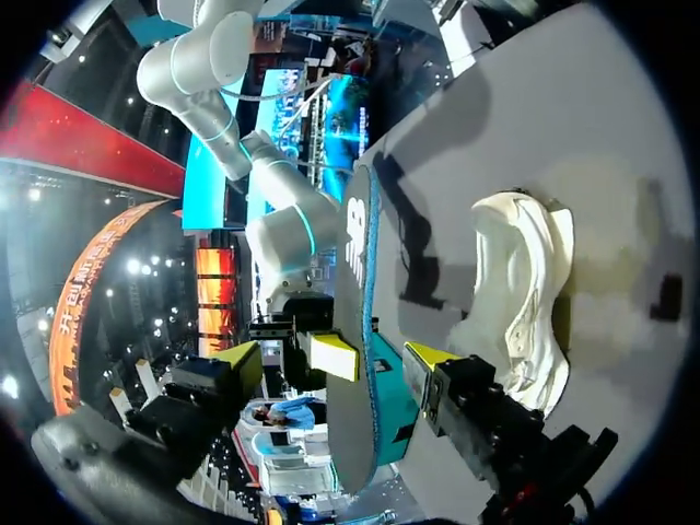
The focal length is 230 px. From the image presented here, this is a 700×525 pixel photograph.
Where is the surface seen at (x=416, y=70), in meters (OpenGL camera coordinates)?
(0.686, 1.767, -1.514)

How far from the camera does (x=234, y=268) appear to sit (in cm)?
577.4

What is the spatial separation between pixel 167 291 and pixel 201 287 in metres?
1.03

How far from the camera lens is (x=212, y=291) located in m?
5.65

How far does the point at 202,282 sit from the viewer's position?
5547 millimetres

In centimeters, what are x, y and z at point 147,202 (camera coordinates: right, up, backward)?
(-451.9, 136.3, -382.4)

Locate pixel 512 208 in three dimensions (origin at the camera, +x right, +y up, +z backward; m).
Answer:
(0.142, 0.044, -0.151)

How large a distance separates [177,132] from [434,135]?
22.489 ft

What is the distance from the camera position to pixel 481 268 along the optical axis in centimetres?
20.8

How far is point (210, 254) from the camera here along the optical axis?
5562 millimetres

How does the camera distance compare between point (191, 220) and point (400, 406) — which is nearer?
point (400, 406)

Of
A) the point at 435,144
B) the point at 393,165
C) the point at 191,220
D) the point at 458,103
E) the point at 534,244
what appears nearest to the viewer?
the point at 534,244

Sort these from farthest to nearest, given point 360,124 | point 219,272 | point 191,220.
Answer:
point 219,272
point 360,124
point 191,220

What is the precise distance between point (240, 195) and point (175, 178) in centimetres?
369.0

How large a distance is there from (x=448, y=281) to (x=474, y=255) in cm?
7.7

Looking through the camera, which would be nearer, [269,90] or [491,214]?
[491,214]

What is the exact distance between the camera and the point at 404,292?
1.771 feet

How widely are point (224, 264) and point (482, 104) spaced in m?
6.41

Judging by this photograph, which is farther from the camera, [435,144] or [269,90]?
[269,90]

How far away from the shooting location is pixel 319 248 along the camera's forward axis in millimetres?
389

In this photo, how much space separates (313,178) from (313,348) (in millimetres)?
2336

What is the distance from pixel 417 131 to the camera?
1.474 feet

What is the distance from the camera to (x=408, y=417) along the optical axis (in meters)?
0.42
